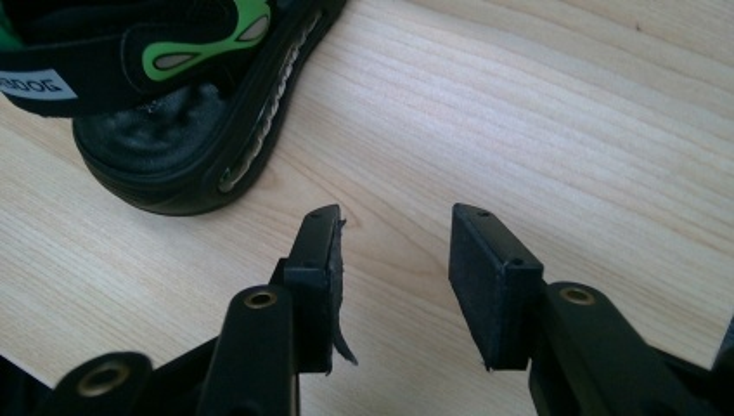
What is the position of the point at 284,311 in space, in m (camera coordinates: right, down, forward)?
(-0.014, 0.018, 0.066)

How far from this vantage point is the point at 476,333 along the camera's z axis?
8.4 centimetres

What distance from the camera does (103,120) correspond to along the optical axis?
5.31 inches

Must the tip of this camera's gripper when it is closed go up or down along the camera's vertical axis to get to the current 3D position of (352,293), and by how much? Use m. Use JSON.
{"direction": "down", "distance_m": 0.028}

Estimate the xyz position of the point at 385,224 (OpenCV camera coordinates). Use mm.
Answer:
(8, 7, 156)

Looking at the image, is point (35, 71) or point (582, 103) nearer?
point (35, 71)

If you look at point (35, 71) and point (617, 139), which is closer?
point (35, 71)

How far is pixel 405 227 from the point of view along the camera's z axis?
0.155 meters

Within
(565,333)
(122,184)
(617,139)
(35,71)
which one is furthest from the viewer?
(617,139)

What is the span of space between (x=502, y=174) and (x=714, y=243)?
0.277ft

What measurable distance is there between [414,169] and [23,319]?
0.585 feet

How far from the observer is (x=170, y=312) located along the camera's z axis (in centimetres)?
15.6

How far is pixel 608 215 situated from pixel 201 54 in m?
0.160

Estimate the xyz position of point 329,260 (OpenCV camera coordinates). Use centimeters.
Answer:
(-0.7, 1.1, 7.7)

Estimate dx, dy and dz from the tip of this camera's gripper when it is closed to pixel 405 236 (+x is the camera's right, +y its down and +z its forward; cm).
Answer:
(0.7, 0.5, 4.2)

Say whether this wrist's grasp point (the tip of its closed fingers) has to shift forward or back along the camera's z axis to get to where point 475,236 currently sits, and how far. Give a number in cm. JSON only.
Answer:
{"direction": "back", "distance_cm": 2.8}

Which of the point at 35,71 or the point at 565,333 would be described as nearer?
the point at 565,333

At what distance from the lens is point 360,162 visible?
160mm

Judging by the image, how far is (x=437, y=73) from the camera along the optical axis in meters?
0.164

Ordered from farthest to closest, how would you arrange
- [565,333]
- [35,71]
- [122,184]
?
1. [122,184]
2. [35,71]
3. [565,333]

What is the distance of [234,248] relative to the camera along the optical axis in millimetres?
158

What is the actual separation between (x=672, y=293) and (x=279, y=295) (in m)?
0.154

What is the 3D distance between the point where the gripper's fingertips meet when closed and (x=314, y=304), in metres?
0.045

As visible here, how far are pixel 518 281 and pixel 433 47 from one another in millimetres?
127

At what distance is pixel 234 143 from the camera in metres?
0.138

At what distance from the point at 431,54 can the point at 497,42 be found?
0.029 metres

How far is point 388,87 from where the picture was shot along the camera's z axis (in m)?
0.165
